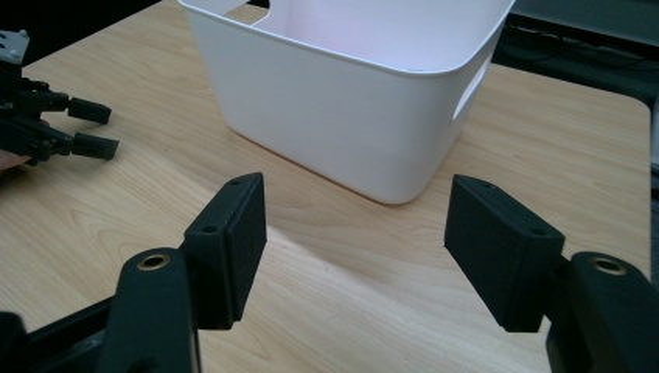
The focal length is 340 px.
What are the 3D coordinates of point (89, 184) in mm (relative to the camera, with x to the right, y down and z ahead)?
(-252, -2, 352)

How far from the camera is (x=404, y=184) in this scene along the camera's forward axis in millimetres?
286

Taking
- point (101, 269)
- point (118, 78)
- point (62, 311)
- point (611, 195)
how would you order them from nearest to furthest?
point (62, 311) → point (101, 269) → point (611, 195) → point (118, 78)

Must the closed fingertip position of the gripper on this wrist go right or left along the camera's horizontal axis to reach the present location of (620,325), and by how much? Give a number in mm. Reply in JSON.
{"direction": "right", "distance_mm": 35}

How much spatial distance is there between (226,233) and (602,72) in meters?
2.05

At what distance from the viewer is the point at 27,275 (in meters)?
0.29

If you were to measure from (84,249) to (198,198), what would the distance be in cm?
10.6

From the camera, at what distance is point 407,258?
0.934 ft

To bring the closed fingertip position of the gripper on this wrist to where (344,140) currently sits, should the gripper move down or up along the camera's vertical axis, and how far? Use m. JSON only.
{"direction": "up", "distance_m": 0.044}

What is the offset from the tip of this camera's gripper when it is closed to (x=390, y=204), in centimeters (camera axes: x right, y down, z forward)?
(5.0, 1.1, 20.9)

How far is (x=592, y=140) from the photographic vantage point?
369 mm

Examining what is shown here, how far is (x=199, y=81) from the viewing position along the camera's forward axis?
0.47 meters

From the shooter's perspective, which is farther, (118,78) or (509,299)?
(118,78)

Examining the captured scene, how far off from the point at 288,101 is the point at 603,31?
1657 millimetres

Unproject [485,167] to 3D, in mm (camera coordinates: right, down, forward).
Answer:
(162, -20, 349)

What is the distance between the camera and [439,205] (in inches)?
12.56

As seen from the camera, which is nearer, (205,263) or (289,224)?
(205,263)

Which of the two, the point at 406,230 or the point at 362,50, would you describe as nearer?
the point at 406,230

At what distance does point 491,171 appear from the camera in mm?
345

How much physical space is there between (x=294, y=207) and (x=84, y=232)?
0.647ft

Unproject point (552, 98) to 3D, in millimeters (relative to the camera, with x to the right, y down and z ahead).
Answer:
(279, -109, 418)

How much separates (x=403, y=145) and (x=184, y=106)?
310mm

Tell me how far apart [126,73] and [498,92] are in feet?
1.69

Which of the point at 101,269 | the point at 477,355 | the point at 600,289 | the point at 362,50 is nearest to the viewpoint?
the point at 600,289

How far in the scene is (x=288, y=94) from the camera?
0.899 ft

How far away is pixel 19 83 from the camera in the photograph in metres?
0.34

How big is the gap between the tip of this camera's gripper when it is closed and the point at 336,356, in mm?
170
